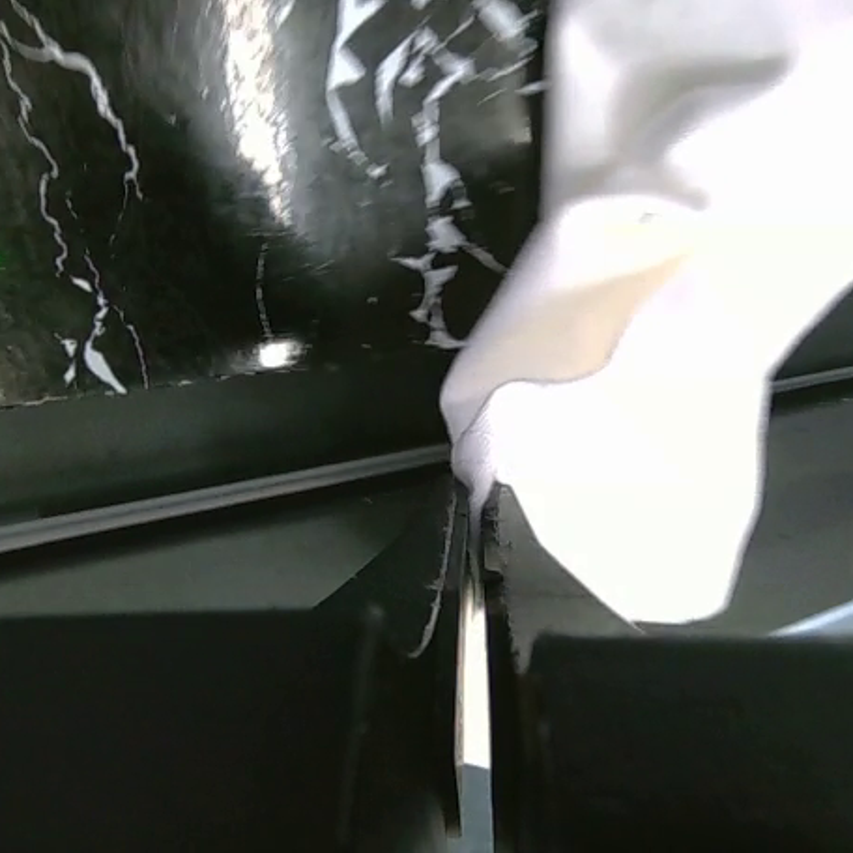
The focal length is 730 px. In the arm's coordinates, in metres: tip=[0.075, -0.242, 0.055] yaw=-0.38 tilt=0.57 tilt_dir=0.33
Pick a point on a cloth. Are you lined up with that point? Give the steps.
Cloth: pixel (760, 115)
Going straight down, the gripper lands at: (386, 388)
Error right in the picture ≈ 0.072 m
Error up in the picture ≈ 0.071 m
Picture right, in the arm's axes = (cos(yaw), sin(yaw)) = (cos(-0.38), sin(-0.38)) = (0.929, -0.371)
Picture up, in the arm's axes = (-sin(yaw), cos(yaw)) = (0.371, 0.929)
Move = error right × picture right + error up × picture up = 0.072 × (0.929, -0.371) + 0.071 × (0.371, 0.929) = (0.093, 0.039) m
New position = tip + move = (0.075, -0.242) + (0.093, 0.039) = (0.168, -0.203) m
Distance to move = √(0.093² + 0.039²) = 0.101 m
Lined up (within 0.02 m)? 0.101 ≥ 0.02, so no
